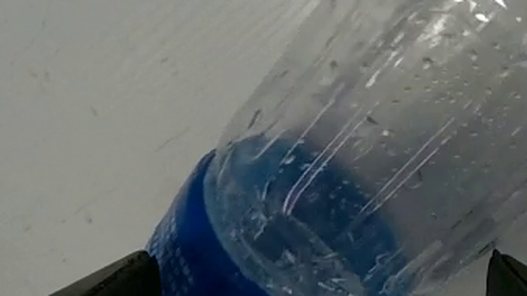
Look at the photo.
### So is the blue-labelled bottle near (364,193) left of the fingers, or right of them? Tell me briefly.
It's right for the blue-labelled bottle near (364,193).

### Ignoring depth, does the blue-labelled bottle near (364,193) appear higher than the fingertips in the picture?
Yes.

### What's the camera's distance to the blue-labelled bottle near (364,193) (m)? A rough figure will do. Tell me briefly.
The depth is 0.16 m.

